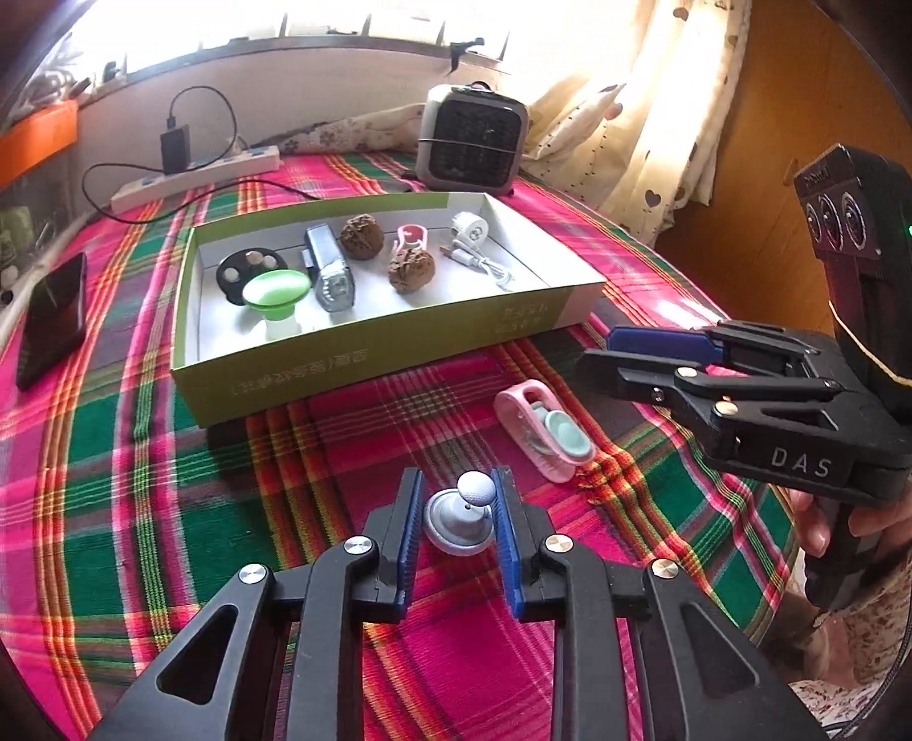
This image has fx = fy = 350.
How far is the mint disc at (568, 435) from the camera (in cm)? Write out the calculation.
Real size ≈ 2.4 cm
Edge pixels: (548, 412), (586, 456)
Size in pixels = √((586 - 548)² + (456 - 412)²) = 58 px
Depth = focal length × real size / size in pixels = 350 × 2.4 / 58 = 14.5 cm
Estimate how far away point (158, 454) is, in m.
0.110
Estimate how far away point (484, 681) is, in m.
0.086
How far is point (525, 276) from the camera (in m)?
0.253
